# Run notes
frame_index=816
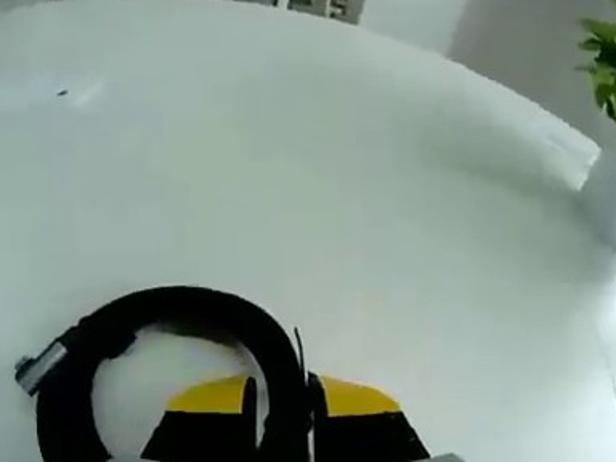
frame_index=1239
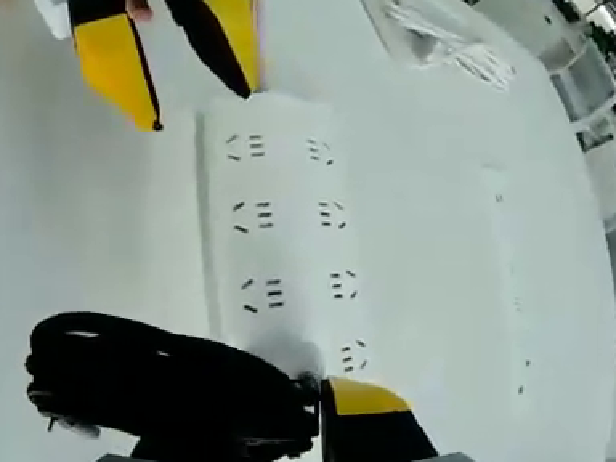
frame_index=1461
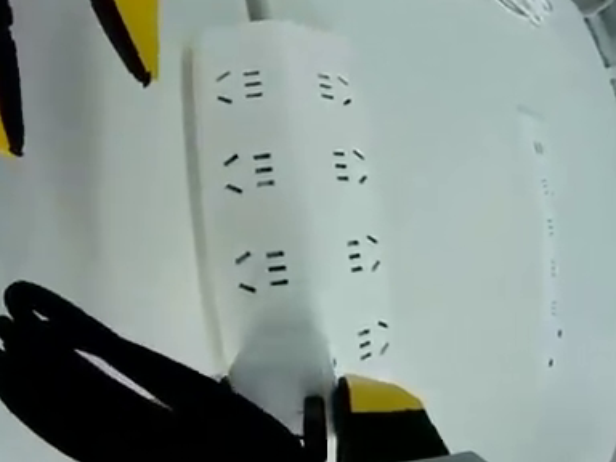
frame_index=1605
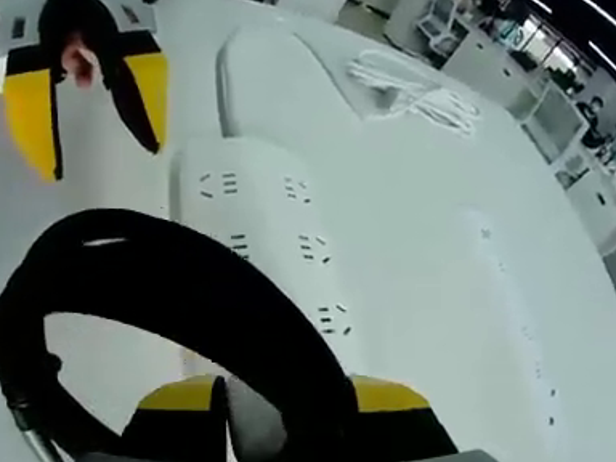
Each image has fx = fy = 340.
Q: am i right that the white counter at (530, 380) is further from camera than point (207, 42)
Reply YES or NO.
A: NO
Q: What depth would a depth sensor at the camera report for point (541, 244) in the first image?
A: 29.7 cm
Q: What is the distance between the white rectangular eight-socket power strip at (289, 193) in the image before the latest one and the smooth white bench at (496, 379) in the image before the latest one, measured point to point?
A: 24.1 cm
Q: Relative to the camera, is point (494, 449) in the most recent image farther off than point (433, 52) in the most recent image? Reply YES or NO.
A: NO
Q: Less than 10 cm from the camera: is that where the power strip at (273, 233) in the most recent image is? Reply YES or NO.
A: NO
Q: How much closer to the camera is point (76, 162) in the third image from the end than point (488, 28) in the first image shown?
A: 217.0 cm
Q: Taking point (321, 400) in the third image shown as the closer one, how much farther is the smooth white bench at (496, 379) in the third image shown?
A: 14.2 cm
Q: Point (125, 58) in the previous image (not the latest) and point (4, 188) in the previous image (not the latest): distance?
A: 13.2 cm
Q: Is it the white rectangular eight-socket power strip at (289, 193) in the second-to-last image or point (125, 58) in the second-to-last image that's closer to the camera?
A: point (125, 58) in the second-to-last image
